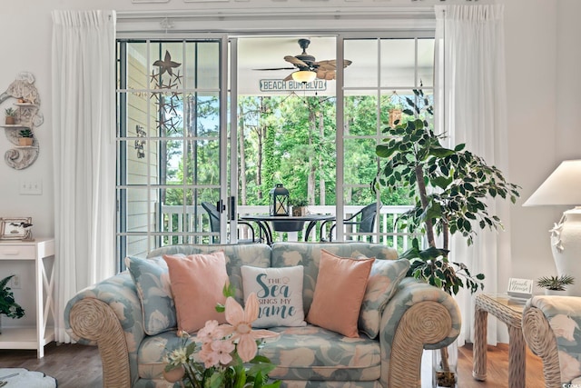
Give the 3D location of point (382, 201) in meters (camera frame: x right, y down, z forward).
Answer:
(0.80, 0.06, 4.17)

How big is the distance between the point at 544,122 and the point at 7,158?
4370mm

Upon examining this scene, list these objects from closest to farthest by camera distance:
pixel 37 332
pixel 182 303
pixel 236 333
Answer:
pixel 236 333 → pixel 182 303 → pixel 37 332

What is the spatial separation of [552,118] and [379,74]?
142cm

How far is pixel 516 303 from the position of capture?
2.69m

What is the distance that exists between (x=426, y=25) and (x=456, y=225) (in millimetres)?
1901

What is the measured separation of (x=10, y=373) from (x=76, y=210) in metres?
1.51

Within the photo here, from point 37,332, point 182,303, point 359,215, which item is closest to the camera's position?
point 182,303

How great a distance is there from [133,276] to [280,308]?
0.81 m

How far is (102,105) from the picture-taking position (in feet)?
12.7

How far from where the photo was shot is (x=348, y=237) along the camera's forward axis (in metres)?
4.08

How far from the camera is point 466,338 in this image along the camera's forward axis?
383 cm

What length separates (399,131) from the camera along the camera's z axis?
9.50 feet

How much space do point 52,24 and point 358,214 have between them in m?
3.00

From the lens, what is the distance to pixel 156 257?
9.57ft

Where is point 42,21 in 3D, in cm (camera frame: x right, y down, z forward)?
(-203, -141, 395)

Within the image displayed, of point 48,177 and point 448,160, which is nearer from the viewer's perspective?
point 448,160

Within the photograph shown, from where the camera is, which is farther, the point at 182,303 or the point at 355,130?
the point at 355,130

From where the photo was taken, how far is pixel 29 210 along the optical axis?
3.96 meters

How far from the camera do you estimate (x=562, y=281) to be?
247cm

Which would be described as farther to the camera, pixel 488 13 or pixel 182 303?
pixel 488 13

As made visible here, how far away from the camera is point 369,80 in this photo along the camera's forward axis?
3979mm

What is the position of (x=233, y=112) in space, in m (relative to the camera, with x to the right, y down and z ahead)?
(-0.48, -0.69, 4.05)
